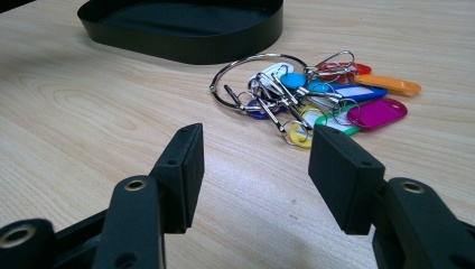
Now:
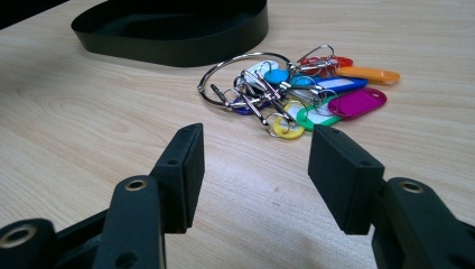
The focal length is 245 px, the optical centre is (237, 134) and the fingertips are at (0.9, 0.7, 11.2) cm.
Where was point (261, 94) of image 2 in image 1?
[278, 99]
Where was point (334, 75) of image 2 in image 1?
[352, 83]
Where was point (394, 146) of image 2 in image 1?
[416, 161]
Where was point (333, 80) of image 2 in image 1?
[351, 87]
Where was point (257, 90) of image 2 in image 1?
[273, 94]
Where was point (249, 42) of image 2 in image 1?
[263, 42]
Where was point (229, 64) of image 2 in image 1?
[241, 64]
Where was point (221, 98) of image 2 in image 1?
[235, 100]
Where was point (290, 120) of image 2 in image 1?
[309, 128]
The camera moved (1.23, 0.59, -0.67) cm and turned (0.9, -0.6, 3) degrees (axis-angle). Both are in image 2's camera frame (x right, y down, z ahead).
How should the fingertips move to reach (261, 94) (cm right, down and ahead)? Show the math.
Same point in image 1: (278, 99)
Lens distortion: small
With the camera's turn undone = (278, 99) rotated by (-0.9, 0.6, -3) degrees = (279, 101)
Disparity in x = 279 − 261 = 18 px
Pixels from centre = 279 − 237 = 42 px
Depth = (focal length × move right − pixels from centre × move ahead) / disparity = (245 × 1.23 − 42 × (-0.67)) / 18 = (301.35 − (-28.14)) / 18 = 329.49 / 18 = 18.3 cm
Right of the camera = (x − centre x) × depth / focal length = (261 − 237) × 18.3 / 245 = 1.8 cm
Down from the camera = (y − centre y) × depth / focal length = (94 − 134) × 18.3 / 245 = -3.0 cm
Offset = (right, down, depth) − fingertips = (1.8, -3.0, 18.3) − (0.9, 0.7, 11.2) = (0.9, -3.7, 7.1) cm
Would closing now pinch that exact spot? no
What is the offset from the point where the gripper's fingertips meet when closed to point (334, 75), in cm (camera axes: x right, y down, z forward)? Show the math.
Same point in image 1: (352, 83)
Lens distortion: small
With the camera's turn undone = (352, 83) rotated by (-0.9, 0.6, -3) degrees = (352, 81)
Disparity in x = 352 − 334 = 18 px
Pixels from centre = 352 − 237 = 115 px
Depth = (focal length × move right − pixels from centre × move ahead) / disparity = (245 × 1.23 − 115 × (-0.67)) / 18 = (301.35 − (-77.05)) / 18 = 378.4 / 18 = 21.0 cm
Right of the camera = (x − centre x) × depth / focal length = (334 − 237) × 21.0 / 245 = 8.3 cm
Down from the camera = (y − centre y) × depth / focal length = (75 − 134) × 21.0 / 245 = -5.1 cm
Offset = (right, down, depth) − fingertips = (8.3, -5.1, 21.0) − (0.9, 0.7, 11.2) = (7.4, -5.8, 9.8) cm
Would closing now pinch that exact spot? no
